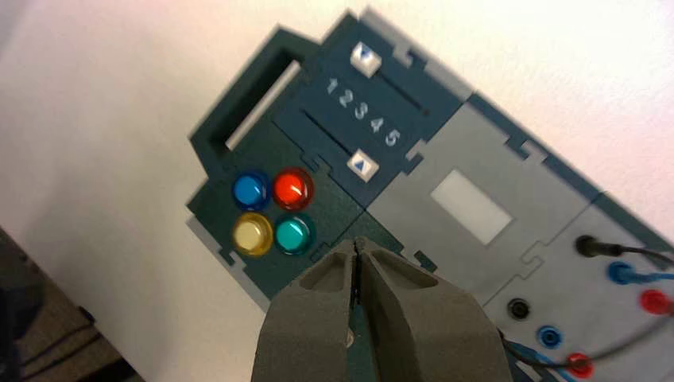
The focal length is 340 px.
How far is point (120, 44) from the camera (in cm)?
40.4
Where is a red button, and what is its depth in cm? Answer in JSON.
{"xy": [293, 185], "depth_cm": 24.4}
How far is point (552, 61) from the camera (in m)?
0.29
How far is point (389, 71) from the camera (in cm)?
23.9
